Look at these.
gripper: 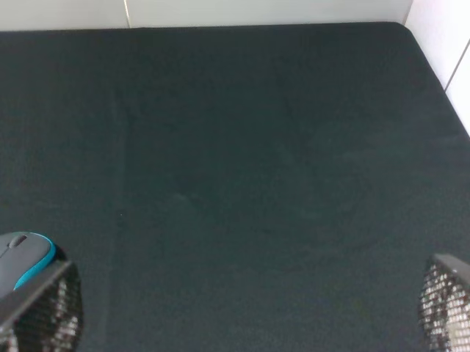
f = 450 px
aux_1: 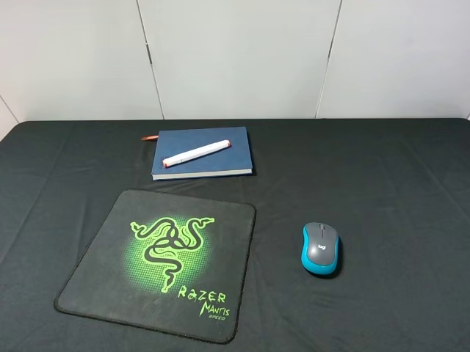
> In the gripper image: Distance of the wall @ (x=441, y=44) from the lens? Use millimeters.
607 mm
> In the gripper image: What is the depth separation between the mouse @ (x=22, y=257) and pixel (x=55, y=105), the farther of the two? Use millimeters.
168 mm
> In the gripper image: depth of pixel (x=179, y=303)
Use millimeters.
387 mm
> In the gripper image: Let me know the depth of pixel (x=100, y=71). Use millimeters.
591 mm
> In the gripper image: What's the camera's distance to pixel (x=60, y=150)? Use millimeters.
498 mm
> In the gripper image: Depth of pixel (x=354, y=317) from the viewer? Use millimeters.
384 mm
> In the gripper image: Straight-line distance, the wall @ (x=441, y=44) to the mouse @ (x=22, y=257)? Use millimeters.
564 mm
